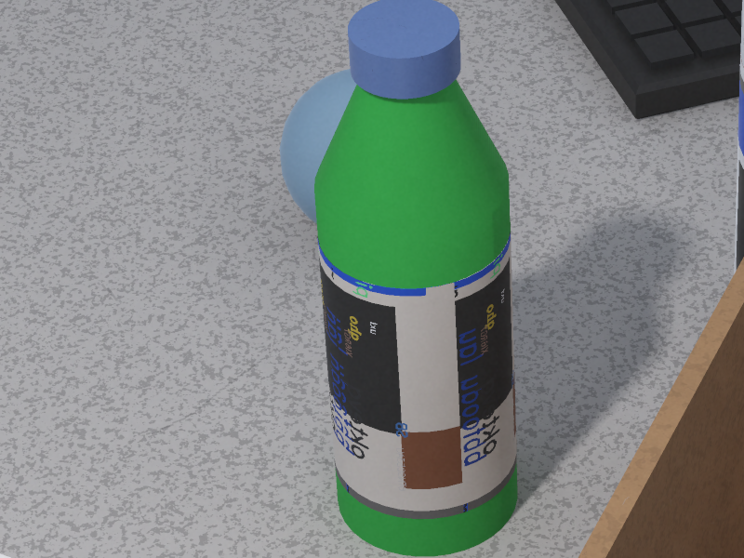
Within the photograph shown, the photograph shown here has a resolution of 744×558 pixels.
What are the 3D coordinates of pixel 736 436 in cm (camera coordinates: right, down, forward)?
(9.8, 4.2, 83.3)

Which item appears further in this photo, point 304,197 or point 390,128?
point 304,197

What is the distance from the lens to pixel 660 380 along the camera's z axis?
3.186ft

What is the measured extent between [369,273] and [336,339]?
1.37 inches

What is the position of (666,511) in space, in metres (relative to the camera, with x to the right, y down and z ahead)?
(0.074, 0.058, 0.780)

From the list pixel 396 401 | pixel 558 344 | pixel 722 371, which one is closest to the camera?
pixel 722 371

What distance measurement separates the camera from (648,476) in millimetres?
757

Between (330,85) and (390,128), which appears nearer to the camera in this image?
(390,128)

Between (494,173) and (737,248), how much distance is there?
0.138 metres

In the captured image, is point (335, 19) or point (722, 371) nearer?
point (722, 371)

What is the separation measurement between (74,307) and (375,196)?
0.203 meters

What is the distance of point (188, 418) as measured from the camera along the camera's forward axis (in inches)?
38.11

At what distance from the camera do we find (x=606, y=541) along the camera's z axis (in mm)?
739

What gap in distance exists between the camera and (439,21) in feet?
2.731

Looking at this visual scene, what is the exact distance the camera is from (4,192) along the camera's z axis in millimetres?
1067

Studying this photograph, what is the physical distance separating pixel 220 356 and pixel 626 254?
0.140m

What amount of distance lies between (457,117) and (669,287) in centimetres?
19.0

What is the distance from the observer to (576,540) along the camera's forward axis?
91.6cm

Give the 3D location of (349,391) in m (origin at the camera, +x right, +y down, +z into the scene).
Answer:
(-0.007, 0.032, 0.886)

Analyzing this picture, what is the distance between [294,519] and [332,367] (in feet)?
0.201

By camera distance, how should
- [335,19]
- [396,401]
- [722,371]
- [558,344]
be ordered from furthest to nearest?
[335,19]
[558,344]
[396,401]
[722,371]

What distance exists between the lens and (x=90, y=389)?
98.2cm

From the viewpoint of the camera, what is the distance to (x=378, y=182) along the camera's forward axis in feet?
2.753
